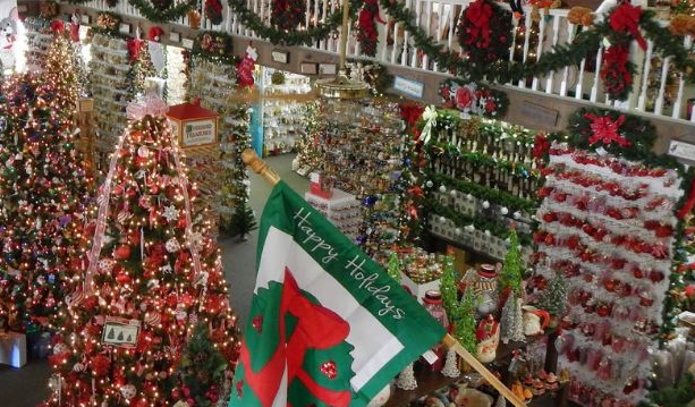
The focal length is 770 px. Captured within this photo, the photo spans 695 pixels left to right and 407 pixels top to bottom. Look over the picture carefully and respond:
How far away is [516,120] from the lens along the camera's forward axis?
21.0ft

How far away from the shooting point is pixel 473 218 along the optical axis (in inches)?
364

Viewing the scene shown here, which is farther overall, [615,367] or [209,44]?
[209,44]

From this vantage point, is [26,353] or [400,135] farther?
[400,135]

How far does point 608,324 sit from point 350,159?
3.42 metres

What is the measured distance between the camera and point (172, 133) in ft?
16.8

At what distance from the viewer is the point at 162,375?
212 inches

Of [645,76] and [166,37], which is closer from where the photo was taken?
[645,76]

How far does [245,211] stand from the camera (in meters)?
10.9

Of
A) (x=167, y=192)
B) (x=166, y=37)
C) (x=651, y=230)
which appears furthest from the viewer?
(x=166, y=37)

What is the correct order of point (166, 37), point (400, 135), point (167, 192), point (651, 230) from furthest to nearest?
point (166, 37), point (400, 135), point (651, 230), point (167, 192)

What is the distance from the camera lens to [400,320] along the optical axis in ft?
8.46

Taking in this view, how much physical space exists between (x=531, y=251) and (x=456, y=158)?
5.52 feet

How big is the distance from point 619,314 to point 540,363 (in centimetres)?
111

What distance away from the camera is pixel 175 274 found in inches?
204

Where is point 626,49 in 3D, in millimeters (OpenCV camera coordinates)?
(1943, -1075, 5446)

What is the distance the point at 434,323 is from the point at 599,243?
14.9 ft

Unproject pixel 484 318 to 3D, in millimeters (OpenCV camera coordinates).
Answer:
(803, 672, 4513)

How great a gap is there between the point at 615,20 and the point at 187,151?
4.71 meters

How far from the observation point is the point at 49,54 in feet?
29.1

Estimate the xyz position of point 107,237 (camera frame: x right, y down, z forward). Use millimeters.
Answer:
(-1609, 227, 5056)

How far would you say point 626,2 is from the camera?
212 inches

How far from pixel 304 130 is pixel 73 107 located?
7.40m
